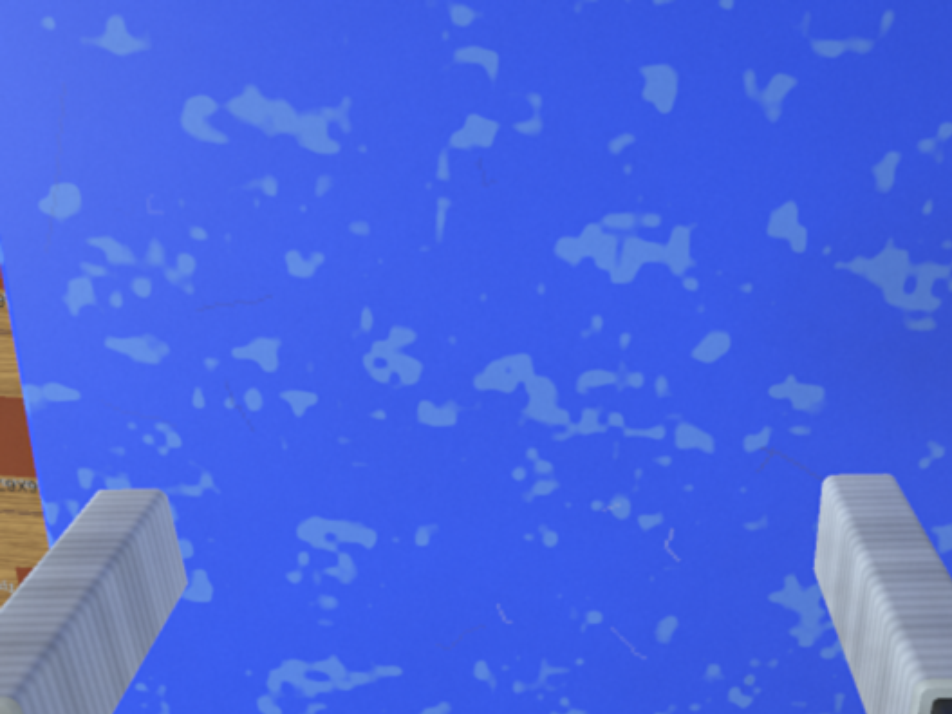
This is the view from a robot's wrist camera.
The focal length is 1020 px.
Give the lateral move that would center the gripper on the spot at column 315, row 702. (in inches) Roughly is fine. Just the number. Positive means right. -2
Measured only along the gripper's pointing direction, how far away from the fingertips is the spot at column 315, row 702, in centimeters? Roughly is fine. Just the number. 8
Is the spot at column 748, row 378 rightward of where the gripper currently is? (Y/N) Y.
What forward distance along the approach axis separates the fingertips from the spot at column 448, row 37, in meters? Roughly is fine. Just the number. 0.08
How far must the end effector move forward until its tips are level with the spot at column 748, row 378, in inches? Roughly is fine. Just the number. 3
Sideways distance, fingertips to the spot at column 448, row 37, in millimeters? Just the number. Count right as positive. -12
